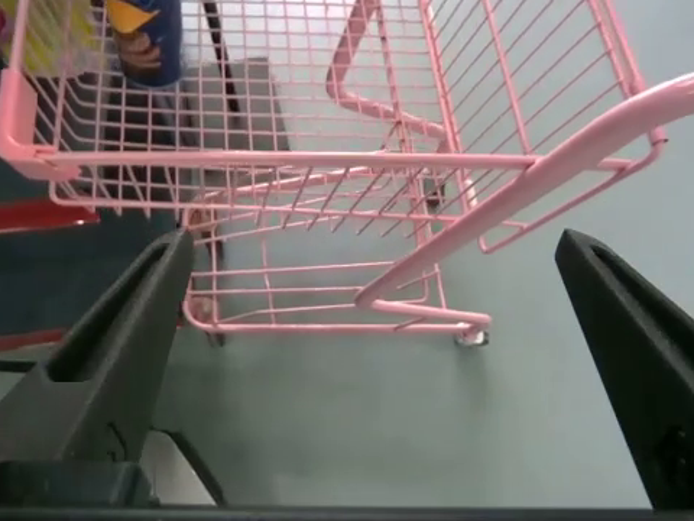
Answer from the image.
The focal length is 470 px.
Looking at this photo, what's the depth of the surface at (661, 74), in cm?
I'd say 136.4 centimetres.
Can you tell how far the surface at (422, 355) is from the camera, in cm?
I'd say 105.5 centimetres.
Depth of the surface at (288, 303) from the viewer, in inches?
It's roughly 40.9 inches from the lens.
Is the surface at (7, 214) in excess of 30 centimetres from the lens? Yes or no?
yes
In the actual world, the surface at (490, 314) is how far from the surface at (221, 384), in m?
0.615 metres or so.
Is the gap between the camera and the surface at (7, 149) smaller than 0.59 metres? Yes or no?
yes
